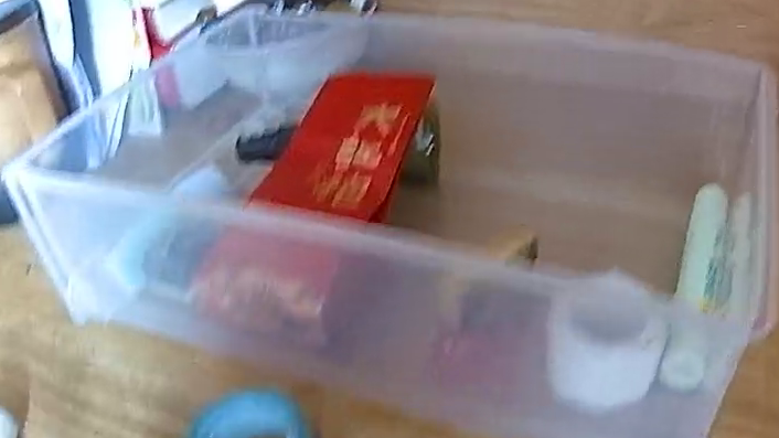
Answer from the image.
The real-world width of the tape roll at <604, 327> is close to 29 mm.
